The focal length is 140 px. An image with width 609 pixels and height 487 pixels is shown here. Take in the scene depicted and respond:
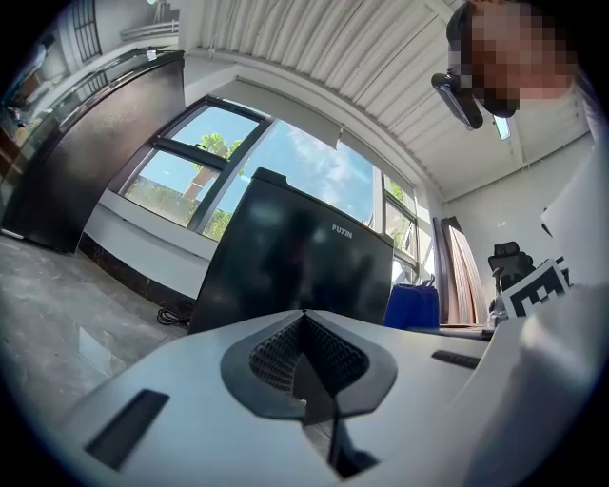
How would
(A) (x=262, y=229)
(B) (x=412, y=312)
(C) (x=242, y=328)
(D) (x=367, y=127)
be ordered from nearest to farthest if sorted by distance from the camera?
(C) (x=242, y=328) < (B) (x=412, y=312) < (A) (x=262, y=229) < (D) (x=367, y=127)

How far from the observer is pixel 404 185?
83.00 inches

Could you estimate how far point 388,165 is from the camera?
202.1cm

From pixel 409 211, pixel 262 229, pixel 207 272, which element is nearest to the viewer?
pixel 207 272

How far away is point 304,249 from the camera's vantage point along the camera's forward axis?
0.255m

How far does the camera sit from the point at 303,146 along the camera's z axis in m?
1.452

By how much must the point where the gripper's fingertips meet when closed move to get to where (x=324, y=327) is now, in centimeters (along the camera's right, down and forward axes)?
(0.6, 0.2, -2.7)

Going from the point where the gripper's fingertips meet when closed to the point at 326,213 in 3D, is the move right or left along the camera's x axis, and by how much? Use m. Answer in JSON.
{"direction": "right", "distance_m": 0.041}

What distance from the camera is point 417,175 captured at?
2088 mm

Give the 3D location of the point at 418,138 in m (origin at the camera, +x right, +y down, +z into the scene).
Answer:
(1.967, -1.753, 1.749)

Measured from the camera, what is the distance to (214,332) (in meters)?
0.065

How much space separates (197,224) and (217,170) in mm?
526

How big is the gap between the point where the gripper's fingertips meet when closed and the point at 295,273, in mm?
132

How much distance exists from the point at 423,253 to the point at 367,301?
222.6 centimetres

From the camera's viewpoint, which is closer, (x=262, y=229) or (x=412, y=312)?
(x=412, y=312)

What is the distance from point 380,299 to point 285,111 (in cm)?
207.0

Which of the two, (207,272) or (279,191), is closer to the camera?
(207,272)

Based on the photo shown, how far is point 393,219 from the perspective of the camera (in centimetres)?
194.5

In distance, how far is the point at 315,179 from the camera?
56.44 inches

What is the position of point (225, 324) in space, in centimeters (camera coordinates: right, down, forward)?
(-11.6, 12.5, 18.0)

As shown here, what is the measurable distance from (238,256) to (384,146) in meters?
2.643

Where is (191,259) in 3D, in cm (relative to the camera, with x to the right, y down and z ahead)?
(-52.9, 8.8, 58.2)

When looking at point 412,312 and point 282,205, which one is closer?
point 412,312

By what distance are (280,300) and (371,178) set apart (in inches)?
85.77

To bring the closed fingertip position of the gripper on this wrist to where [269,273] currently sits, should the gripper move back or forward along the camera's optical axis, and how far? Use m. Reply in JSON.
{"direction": "forward", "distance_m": 0.114}

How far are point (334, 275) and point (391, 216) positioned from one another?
2130 millimetres

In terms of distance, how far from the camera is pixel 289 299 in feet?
0.742
